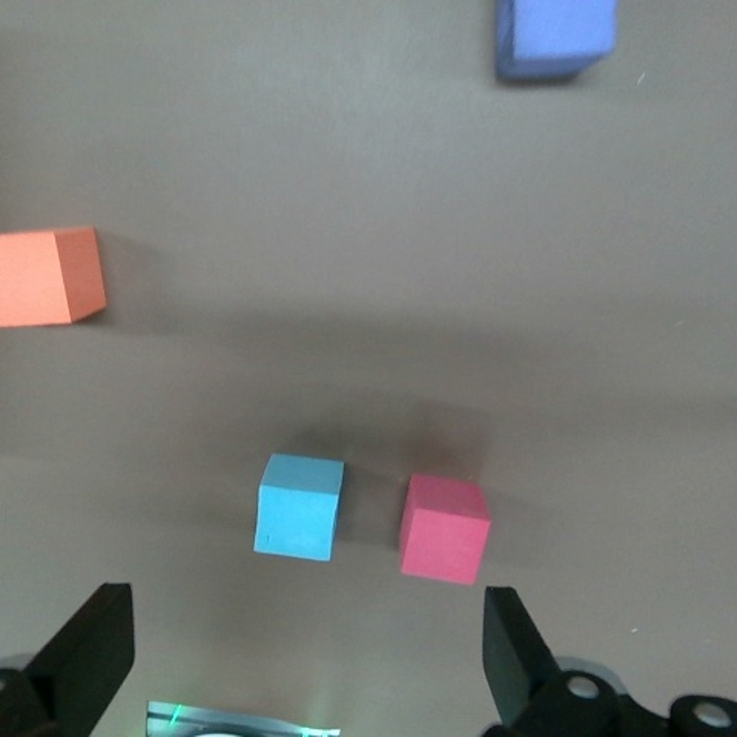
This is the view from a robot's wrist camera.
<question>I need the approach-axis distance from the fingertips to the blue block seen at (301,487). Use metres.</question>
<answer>The gripper's remaining advance to be level with the blue block seen at (301,487) is 0.29 m.</answer>
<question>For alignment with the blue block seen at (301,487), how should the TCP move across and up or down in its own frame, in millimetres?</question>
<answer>In the gripper's frame, pointing the fingers straight at the blue block seen at (301,487) calls for a shift of 26 mm to the left and 49 mm down.</answer>
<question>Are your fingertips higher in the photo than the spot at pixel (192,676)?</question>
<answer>Yes.</answer>
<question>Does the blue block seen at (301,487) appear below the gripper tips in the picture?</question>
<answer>No.</answer>
